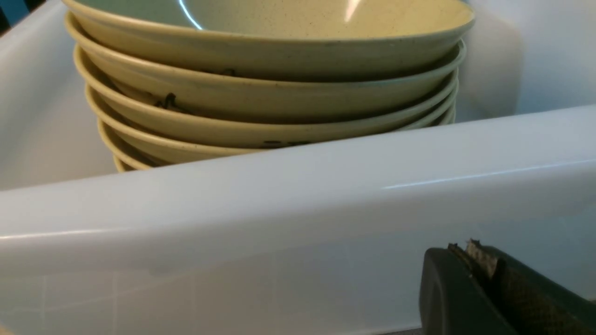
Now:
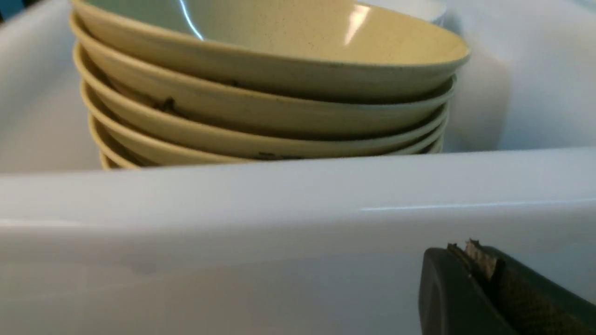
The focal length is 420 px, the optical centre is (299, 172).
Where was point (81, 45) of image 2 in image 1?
[80, 48]
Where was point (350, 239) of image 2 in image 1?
[359, 220]
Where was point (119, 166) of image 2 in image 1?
[132, 168]
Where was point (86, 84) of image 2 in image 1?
[90, 87]
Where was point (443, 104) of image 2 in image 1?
[451, 73]
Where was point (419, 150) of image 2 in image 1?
[430, 123]
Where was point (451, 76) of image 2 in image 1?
[457, 43]
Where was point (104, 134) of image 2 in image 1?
[113, 136]
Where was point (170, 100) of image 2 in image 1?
[171, 96]
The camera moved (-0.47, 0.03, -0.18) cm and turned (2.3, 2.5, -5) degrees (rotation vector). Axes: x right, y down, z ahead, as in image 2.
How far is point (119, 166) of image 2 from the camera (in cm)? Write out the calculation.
Same point in image 1: (132, 168)
Lens distortion: small
With the camera's turn undone = (132, 168) rotated by (-2.3, -2.5, 5) degrees = (111, 169)
Shift in x = 111 - 119 = -8 px, too small to triangulate
Depth ≈ 21.5 cm
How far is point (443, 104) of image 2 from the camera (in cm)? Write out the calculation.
Same point in image 1: (451, 73)
Lens distortion: small
With the camera's turn undone = (451, 73) rotated by (-2.3, -2.5, 5) degrees = (437, 104)
Shift in x = 437 - 443 = -6 px, too small to triangulate
Depth ≈ 21.2 cm
